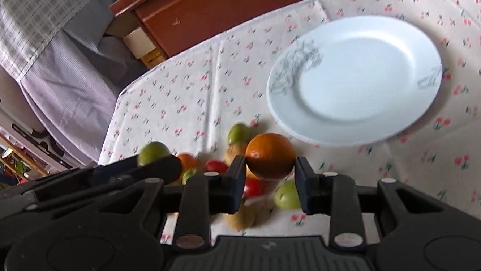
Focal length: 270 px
dist the small orange at pixel (269, 155) to the white plate at pixel (355, 80)? In inches, please. Answer: Roughly 7.5 inches
Planning a pinch grasp: is the small orange at pixel (269, 155) narrower than the 1.5 inches finger gap? Reply YES or NO. Answer: YES
Of the white plate and the small orange at pixel (269, 155), which sits deeper in the scene? Answer: The white plate
